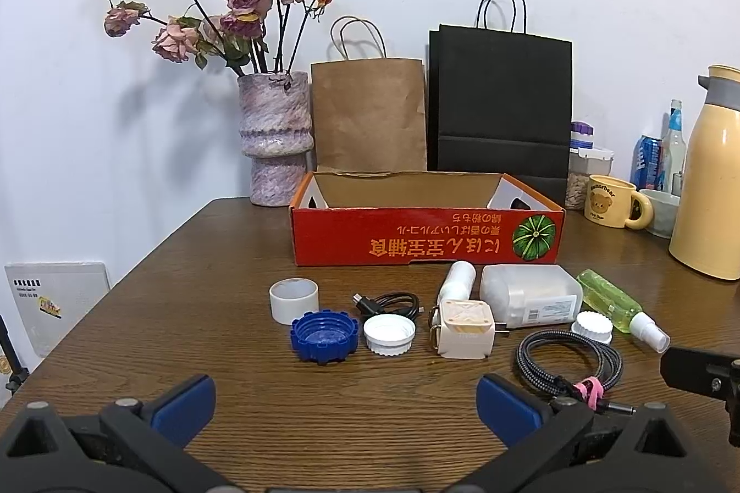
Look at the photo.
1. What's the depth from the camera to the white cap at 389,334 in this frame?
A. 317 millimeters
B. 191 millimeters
A
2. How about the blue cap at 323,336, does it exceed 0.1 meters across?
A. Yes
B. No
B
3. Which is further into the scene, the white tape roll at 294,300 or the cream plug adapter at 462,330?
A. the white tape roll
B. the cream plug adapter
A
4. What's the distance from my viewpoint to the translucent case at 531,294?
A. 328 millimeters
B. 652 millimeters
A
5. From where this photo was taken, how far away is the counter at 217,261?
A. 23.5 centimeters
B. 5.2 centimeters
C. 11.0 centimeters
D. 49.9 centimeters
D
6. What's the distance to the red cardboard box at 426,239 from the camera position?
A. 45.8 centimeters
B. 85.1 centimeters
A
